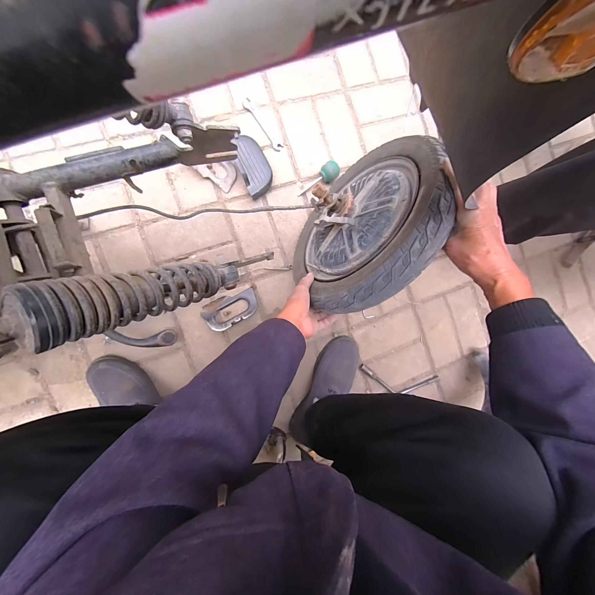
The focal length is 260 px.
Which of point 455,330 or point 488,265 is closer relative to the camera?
point 488,265

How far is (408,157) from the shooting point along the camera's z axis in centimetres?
45.2

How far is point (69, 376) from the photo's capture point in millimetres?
588

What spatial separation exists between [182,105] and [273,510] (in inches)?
16.59

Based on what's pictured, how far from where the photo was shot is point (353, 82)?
2.302 feet

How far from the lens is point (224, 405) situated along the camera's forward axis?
273 millimetres

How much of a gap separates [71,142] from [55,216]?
0.40m

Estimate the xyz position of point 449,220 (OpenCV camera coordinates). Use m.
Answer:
(0.208, -0.105, 0.351)

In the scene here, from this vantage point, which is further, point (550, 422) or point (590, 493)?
point (550, 422)

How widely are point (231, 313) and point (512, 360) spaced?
0.53m

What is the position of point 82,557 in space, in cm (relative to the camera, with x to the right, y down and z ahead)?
(-13.3, 16.1, 16.0)

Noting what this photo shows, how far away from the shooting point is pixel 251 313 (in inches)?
24.69

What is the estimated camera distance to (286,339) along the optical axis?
367 mm

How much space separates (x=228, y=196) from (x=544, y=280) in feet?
3.30

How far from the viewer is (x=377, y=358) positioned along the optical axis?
0.71 meters

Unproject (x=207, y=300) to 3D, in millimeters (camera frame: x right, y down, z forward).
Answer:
(-217, 8, 624)

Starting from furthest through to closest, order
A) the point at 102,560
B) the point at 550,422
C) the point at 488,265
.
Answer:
the point at 488,265
the point at 550,422
the point at 102,560

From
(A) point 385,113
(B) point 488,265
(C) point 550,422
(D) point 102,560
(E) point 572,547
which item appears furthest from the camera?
(A) point 385,113

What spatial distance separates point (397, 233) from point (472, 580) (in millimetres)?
355

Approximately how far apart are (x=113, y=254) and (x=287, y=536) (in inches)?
25.87

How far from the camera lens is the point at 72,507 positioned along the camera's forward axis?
0.18 metres

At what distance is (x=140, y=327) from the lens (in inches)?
23.72

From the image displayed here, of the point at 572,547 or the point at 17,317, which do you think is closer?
the point at 17,317
